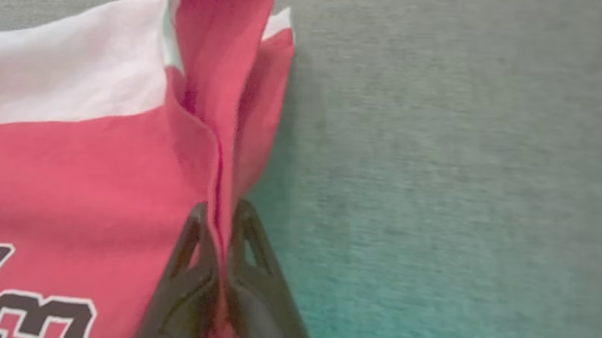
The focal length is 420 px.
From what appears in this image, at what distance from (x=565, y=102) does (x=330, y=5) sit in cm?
9.1

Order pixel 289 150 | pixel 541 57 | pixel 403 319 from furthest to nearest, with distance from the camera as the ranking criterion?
1. pixel 541 57
2. pixel 289 150
3. pixel 403 319

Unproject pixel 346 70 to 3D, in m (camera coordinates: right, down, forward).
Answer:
(0.016, -0.036, 0.163)

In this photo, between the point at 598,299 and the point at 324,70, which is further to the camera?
the point at 324,70

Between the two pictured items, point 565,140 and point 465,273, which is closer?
point 465,273

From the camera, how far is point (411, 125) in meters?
0.153

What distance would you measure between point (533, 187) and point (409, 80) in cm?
5.3

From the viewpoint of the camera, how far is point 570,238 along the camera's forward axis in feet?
0.453

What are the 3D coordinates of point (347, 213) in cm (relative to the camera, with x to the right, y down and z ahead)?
(1.4, 1.4, 13.6)

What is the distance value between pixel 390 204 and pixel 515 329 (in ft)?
0.154

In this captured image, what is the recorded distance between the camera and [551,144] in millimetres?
153

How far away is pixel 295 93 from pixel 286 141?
2.1 cm

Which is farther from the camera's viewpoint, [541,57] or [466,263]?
[541,57]

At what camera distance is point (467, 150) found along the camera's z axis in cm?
15.0

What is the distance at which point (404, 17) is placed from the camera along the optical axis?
0.178 m

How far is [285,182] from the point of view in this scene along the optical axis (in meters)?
0.140

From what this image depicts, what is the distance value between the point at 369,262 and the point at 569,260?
56 millimetres

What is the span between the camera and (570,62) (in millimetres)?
170

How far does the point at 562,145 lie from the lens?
0.153m

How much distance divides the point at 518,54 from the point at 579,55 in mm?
22

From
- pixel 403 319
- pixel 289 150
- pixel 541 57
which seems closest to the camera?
pixel 403 319

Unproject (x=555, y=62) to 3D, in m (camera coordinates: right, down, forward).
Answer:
(0.090, -0.038, 0.170)

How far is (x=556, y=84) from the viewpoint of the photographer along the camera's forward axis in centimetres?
16.5
